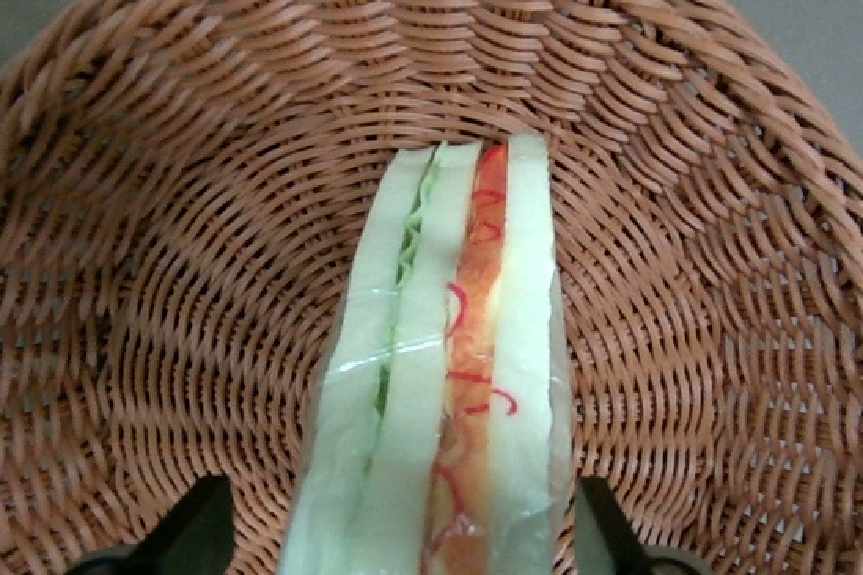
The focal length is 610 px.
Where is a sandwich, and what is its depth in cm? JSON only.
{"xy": [440, 426], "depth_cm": 12.3}
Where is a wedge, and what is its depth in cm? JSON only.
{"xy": [411, 547], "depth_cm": 11.1}
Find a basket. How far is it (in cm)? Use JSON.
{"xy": [135, 272], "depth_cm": 20.6}
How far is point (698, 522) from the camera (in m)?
0.21
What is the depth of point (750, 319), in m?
0.19
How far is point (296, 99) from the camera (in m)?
0.19
